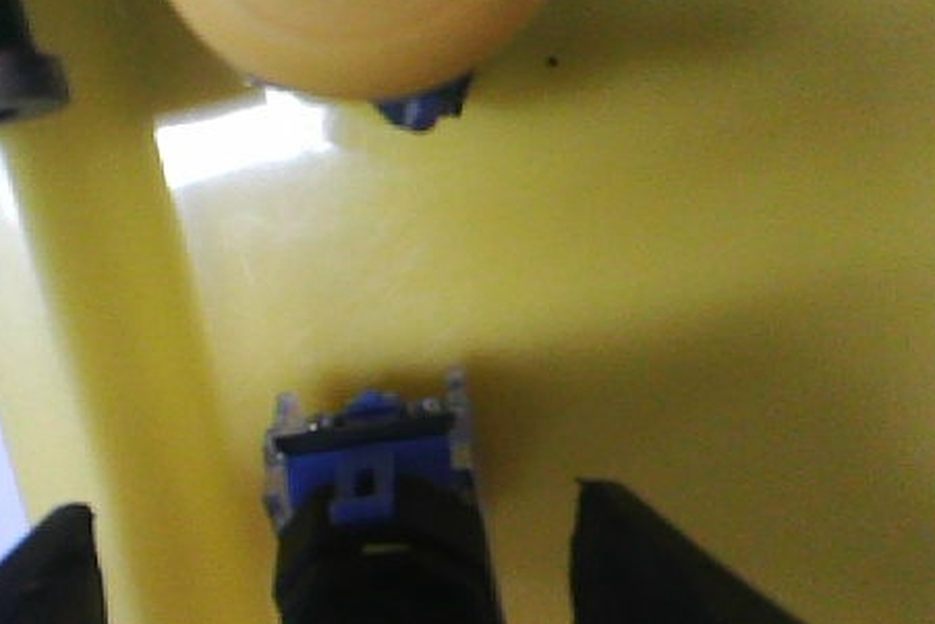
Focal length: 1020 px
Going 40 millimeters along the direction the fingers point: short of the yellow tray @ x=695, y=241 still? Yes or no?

yes

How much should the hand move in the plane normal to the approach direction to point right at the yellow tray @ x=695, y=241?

right 5.6 centimeters / up 2.1 centimeters

